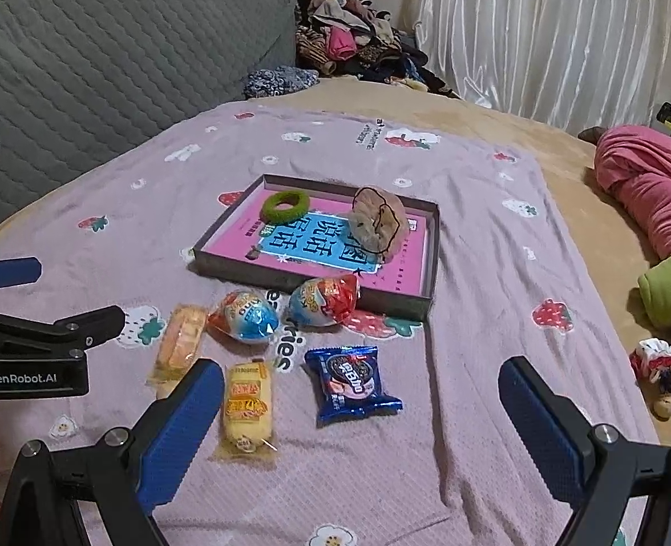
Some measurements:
In terms of distance to the camera, between pixel (290,372) and pixel (165,428) the larger belongs to pixel (290,372).
From the viewpoint of this photo, pixel (601,325) is 0.384 metres away.
Measured from the camera, pixel (343,158) is 0.713 metres away.
The distance between the lens and pixel (269,322) is 0.331 metres.
Measured from the camera, pixel (141,458) is 0.064 metres away.
Pixel (141,458) lies at a distance from pixel (343,158) of about 0.711 metres.
